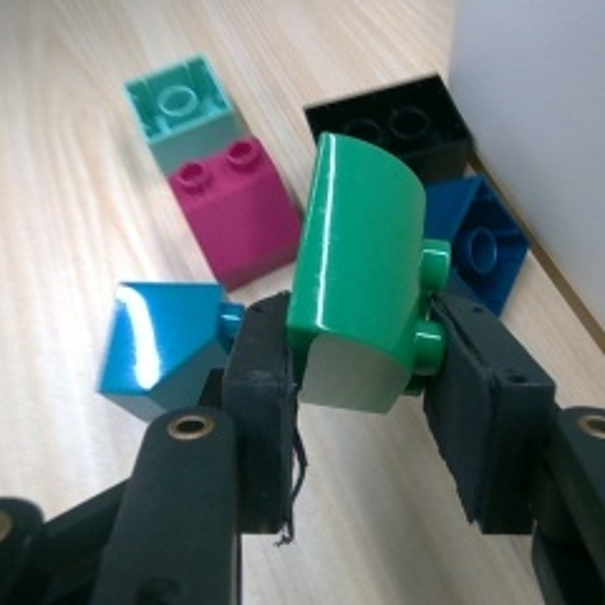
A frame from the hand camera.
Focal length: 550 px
Input: I want to know how far the magenta block is from the camera.
Output: Roughly 0.166 metres.
Input: In the real world, how wide is the magenta block?
Output: Roughly 0.031 metres.
